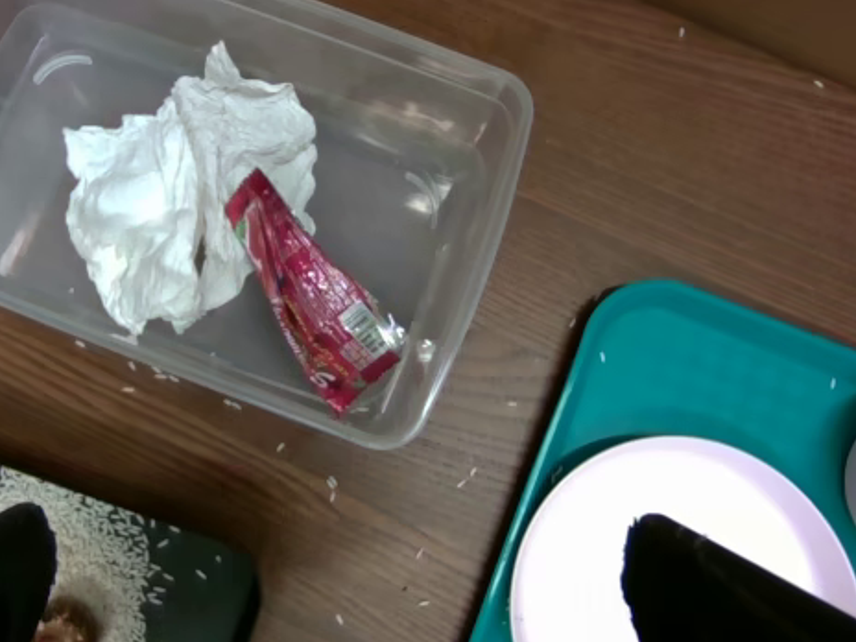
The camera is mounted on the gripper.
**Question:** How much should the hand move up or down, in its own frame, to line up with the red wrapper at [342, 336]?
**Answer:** Down by 3.3 inches

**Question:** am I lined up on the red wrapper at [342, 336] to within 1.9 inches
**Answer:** No

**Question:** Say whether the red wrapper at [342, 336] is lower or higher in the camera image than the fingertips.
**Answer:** Higher

